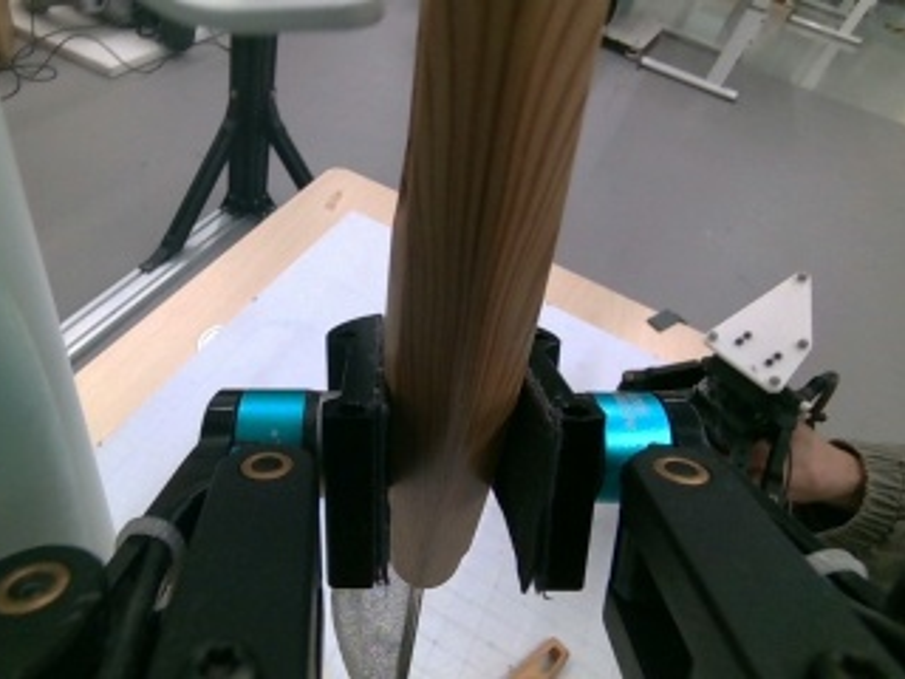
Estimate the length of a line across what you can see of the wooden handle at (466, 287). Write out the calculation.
Real size ≈ 1.9 cm
Edges: (390, 277), (542, 297)
Size in the image = √((542 − 390)² + (297 − 277)²) = 153 px
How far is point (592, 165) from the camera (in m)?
2.236
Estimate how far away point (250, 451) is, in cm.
7.4
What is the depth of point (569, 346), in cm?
64.2
